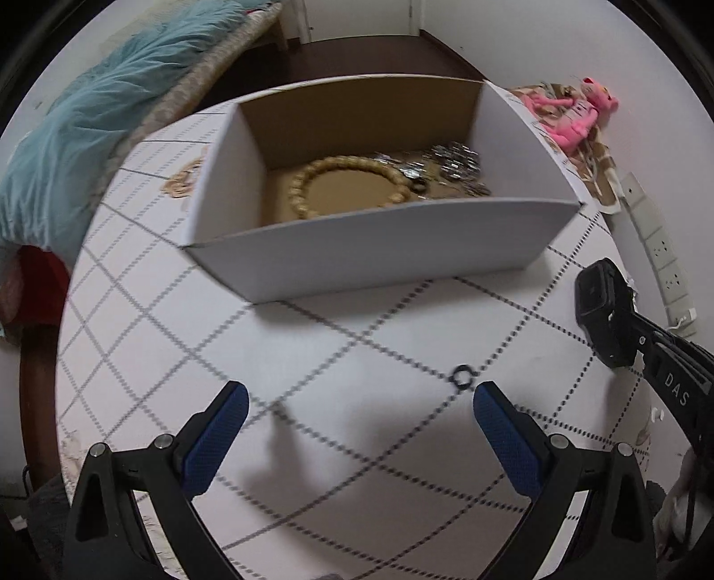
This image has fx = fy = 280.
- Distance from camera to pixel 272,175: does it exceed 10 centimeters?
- Yes.
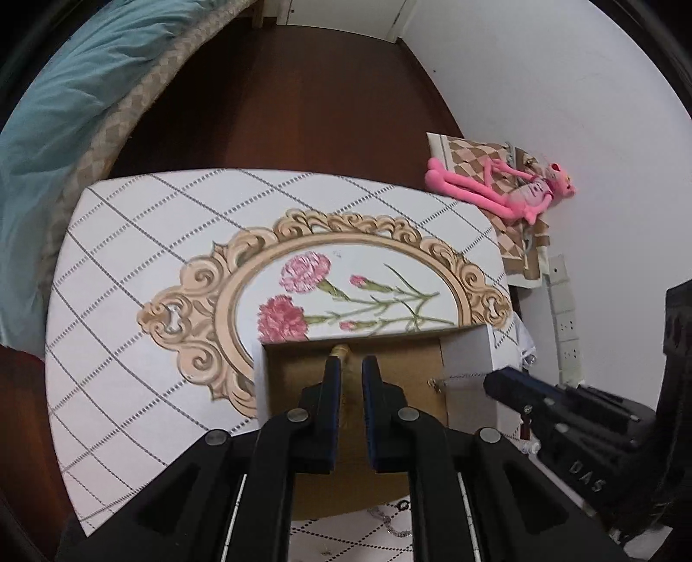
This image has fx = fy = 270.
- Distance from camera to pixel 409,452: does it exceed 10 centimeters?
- No.
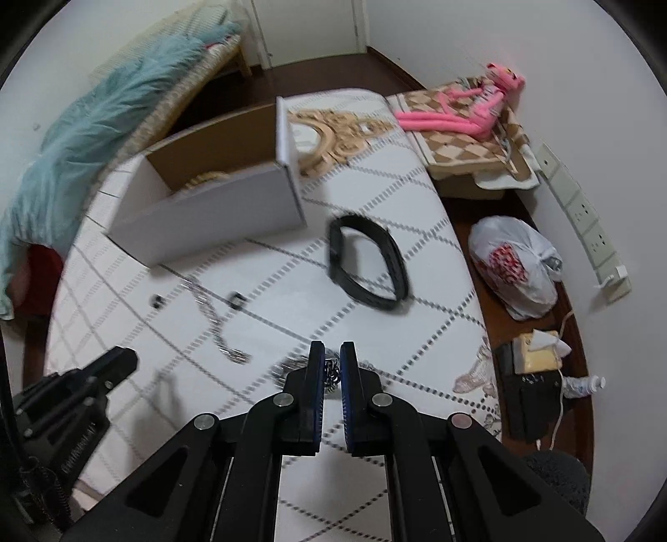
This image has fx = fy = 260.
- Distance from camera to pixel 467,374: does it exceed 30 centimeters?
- No.
